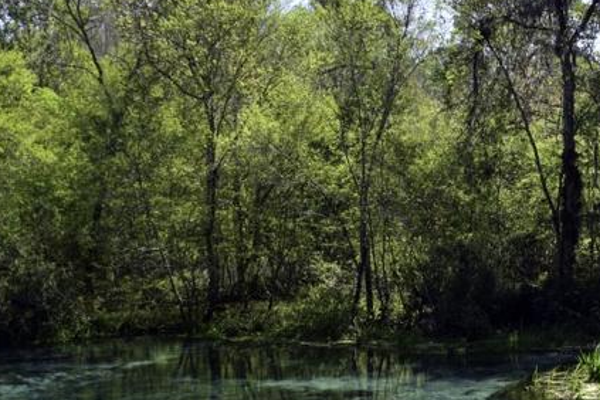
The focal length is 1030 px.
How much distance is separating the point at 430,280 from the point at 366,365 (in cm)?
343

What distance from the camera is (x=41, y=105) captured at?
29.5 metres

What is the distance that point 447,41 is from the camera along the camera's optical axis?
24721mm

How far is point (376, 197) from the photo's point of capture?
1010 inches

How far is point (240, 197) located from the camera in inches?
1103

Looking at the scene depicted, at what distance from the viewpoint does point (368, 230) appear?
25598 mm

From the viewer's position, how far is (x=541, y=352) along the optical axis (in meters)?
21.0

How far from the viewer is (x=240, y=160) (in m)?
27.0

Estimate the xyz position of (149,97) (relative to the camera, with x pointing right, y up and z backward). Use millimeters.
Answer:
(-3884, 2693, -27930)

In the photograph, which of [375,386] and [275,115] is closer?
[375,386]

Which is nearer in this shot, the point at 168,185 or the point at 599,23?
the point at 599,23

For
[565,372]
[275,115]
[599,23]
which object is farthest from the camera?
[275,115]

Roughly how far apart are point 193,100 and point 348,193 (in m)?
4.75

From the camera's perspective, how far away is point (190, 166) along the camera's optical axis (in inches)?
1085

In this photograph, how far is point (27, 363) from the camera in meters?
22.9

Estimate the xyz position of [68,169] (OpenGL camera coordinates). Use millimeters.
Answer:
(-6000, 787, -28209)

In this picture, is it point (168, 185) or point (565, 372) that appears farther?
point (168, 185)

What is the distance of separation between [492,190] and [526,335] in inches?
146

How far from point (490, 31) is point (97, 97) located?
1076 cm

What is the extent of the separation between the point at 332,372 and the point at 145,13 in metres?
11.5

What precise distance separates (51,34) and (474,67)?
16766 millimetres

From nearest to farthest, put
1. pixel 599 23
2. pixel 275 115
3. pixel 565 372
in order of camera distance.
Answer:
1. pixel 565 372
2. pixel 599 23
3. pixel 275 115

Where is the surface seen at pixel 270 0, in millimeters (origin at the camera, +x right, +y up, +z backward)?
(-730, 5172, -27219)
